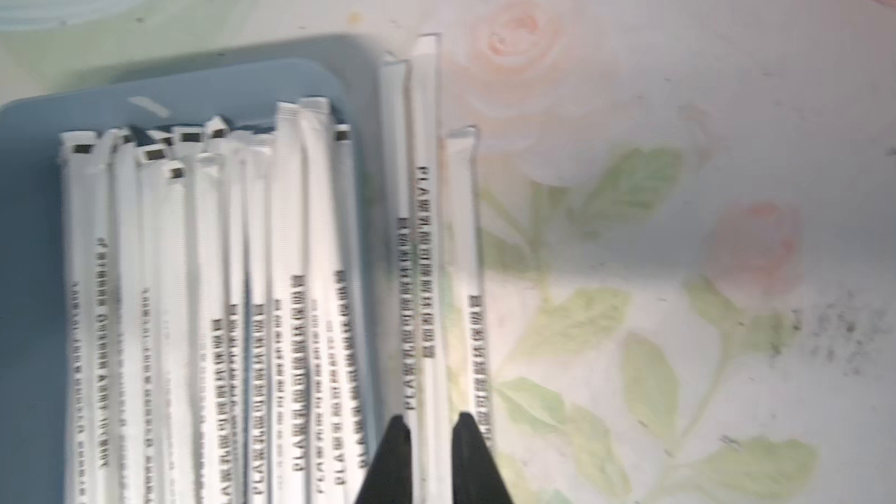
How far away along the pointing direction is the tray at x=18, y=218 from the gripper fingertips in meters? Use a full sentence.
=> Ignoring sideways offset, the tray at x=18, y=218 is ahead of the fingertips along the gripper's pointing direction by 0.11 m.
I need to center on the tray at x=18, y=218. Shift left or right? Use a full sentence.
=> The lateral correction needed for the tray at x=18, y=218 is to the left.
